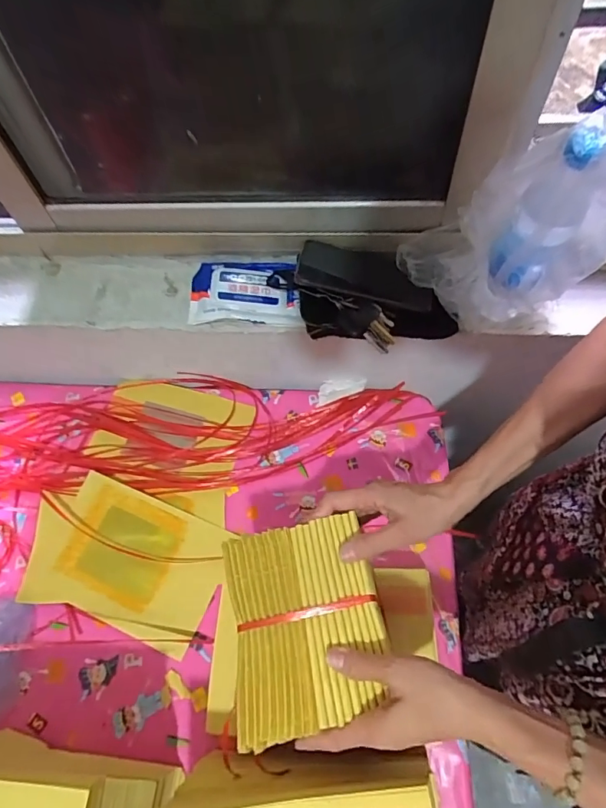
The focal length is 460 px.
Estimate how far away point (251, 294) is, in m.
0.60
